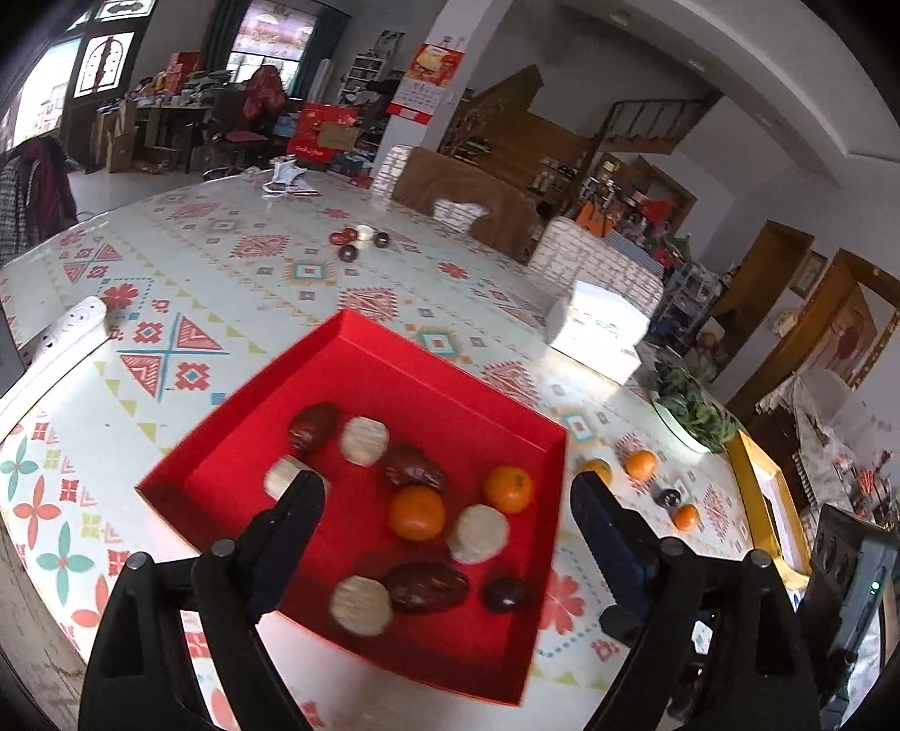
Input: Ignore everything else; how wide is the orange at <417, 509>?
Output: Probably around 3.4 centimetres.
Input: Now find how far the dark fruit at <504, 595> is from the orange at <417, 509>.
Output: It comes to 7.6 centimetres.
